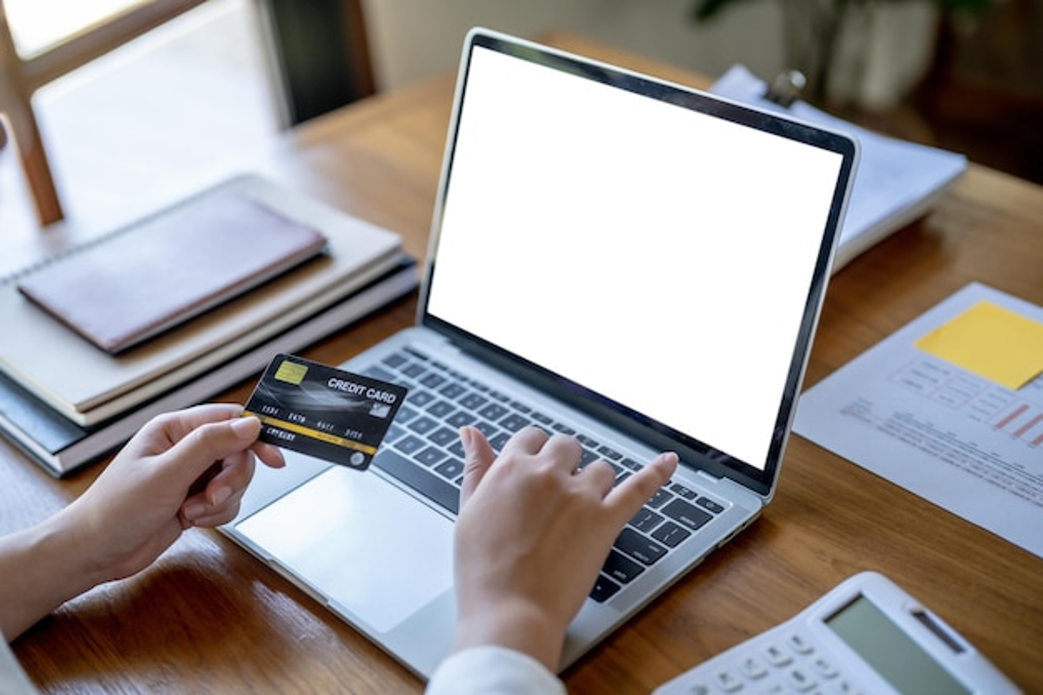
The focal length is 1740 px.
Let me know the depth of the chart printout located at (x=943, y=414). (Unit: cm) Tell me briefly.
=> The depth of the chart printout located at (x=943, y=414) is 105.7 cm.
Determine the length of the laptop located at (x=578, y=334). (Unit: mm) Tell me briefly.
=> The true length of the laptop located at (x=578, y=334), not its pixel size, is 377 mm.
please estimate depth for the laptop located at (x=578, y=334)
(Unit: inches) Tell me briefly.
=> The laptop located at (x=578, y=334) appears at a camera distance of 41.1 in.
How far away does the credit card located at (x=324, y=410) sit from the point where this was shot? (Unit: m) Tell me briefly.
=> The credit card located at (x=324, y=410) is at a depth of 0.974 m.
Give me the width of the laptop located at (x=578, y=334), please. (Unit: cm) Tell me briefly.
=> Width-wise, the laptop located at (x=578, y=334) comes in at 25.1 cm.
